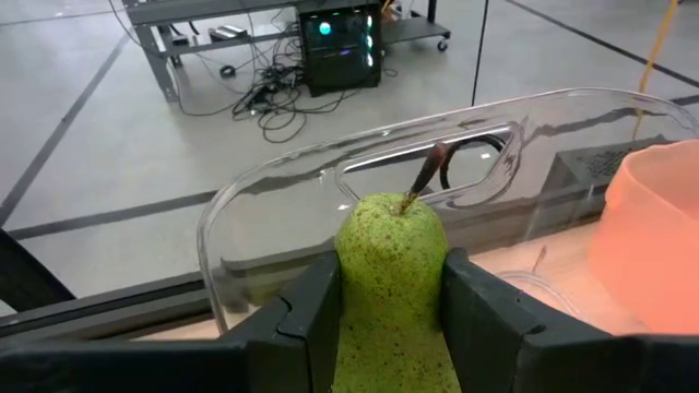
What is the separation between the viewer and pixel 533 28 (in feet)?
9.145

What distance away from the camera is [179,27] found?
8.003 feet

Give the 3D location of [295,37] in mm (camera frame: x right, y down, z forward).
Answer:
(-398, -1133, 2460)

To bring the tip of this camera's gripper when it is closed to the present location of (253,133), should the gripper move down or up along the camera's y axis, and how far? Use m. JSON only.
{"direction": "up", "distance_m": 0.379}

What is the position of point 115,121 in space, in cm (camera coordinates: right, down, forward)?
(-143.5, -47.4, 212.2)

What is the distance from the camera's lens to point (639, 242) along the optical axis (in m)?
0.163

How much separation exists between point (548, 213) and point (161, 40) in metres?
2.702

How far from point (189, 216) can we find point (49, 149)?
114.2 centimetres

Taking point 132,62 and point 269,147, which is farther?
point 132,62

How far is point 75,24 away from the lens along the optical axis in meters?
3.346

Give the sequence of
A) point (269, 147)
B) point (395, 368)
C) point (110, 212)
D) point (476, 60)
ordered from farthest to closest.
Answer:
point (476, 60)
point (269, 147)
point (110, 212)
point (395, 368)

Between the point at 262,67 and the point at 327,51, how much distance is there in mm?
604

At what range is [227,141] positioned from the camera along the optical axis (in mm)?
1886

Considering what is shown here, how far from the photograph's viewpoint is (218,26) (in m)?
2.377

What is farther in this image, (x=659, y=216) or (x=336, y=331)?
(x=659, y=216)

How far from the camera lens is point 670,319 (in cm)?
16.0

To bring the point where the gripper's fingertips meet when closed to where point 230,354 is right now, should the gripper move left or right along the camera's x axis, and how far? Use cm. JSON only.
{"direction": "left", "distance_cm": 2.2}

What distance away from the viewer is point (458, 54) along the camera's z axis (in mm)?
2521

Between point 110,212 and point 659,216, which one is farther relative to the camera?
point 110,212

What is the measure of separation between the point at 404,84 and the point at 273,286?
7.220 feet

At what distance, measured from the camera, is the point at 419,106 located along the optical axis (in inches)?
79.41

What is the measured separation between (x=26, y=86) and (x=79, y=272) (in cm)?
206.4

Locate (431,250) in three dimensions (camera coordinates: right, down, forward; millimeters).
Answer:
(21, 14, 95)

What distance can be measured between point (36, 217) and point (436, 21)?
2.997 m

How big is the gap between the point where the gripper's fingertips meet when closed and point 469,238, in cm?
11.8

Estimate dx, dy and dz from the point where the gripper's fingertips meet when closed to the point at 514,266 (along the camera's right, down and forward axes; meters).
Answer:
(0.086, 0.020, 0.098)

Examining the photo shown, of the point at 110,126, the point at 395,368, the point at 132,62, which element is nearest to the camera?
the point at 395,368
